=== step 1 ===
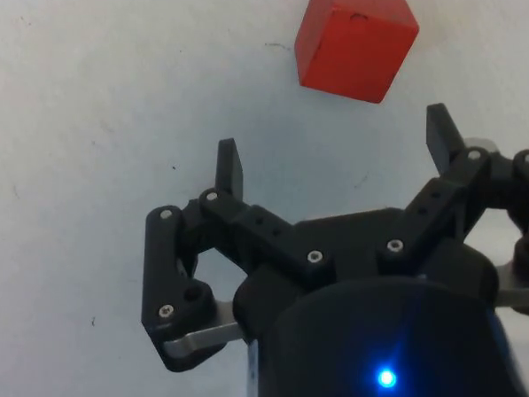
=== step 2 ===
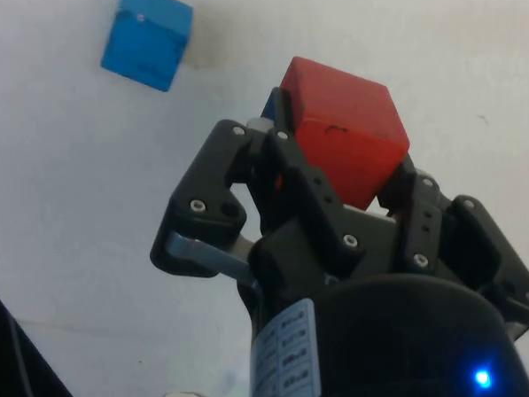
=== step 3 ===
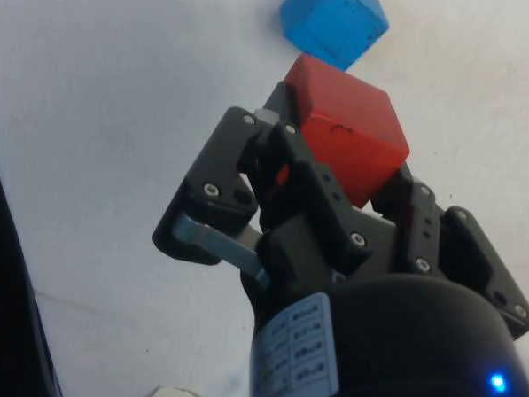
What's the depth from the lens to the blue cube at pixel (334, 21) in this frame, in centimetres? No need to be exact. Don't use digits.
thirty-five centimetres
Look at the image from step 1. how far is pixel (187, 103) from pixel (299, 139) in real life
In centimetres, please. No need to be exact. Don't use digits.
eight centimetres
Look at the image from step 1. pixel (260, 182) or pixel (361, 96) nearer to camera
pixel (361, 96)
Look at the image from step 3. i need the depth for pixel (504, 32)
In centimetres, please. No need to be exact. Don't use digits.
forty-one centimetres
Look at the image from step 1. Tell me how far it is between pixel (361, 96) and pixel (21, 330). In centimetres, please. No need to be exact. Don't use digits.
forty-two centimetres
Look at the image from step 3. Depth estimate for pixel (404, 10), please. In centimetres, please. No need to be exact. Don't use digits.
thirty-nine centimetres
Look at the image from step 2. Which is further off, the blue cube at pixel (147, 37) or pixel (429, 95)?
pixel (429, 95)
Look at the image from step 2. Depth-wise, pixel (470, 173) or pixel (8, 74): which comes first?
pixel (8, 74)
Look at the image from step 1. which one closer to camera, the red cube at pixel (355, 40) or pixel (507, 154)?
the red cube at pixel (355, 40)
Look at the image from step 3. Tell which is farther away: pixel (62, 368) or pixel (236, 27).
pixel (62, 368)
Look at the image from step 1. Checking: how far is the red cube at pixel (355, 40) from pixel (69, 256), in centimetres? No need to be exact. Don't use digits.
thirty-one centimetres
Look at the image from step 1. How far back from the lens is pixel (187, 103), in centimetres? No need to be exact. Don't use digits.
thirty-six centimetres
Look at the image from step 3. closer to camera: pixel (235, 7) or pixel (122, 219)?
pixel (235, 7)
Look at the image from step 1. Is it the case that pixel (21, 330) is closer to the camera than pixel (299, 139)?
no
